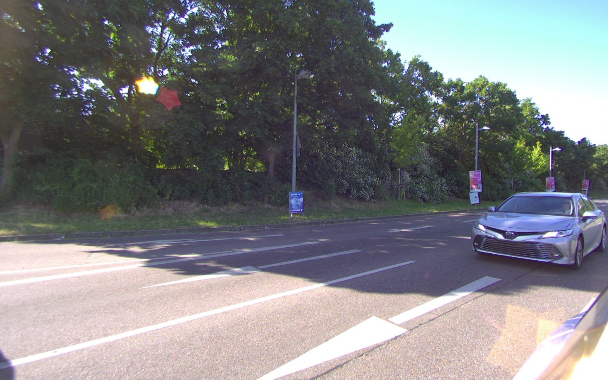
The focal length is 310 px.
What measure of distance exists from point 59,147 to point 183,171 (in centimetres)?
598

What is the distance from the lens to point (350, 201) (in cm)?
1958

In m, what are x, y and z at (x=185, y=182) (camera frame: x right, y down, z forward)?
(-5.45, -0.15, 14.96)

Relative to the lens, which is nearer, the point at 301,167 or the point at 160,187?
the point at 160,187

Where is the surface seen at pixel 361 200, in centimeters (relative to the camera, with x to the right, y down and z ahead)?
(401, 88, 2043)

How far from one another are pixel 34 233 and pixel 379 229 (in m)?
10.7

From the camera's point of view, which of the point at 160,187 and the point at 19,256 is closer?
the point at 19,256

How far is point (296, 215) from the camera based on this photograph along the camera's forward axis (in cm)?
1427

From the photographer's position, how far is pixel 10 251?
7088 millimetres

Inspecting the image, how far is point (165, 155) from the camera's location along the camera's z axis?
1352 centimetres

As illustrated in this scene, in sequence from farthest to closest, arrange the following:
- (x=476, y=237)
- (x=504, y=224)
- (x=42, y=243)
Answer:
(x=42, y=243) → (x=476, y=237) → (x=504, y=224)

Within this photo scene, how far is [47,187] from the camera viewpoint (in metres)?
11.2

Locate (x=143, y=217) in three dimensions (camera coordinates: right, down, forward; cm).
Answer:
(-588, 114, 1183)

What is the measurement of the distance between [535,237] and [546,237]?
0.55ft

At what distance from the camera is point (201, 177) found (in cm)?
1428

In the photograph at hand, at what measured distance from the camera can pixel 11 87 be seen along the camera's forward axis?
9.34 meters

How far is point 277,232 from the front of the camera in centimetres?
1053

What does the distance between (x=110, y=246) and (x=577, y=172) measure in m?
73.4

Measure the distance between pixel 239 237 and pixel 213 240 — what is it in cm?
89

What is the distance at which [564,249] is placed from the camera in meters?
5.72

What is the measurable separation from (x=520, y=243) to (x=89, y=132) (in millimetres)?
17746

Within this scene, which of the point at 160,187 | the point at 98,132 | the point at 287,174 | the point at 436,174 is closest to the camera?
the point at 160,187

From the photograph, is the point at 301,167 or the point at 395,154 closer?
the point at 301,167
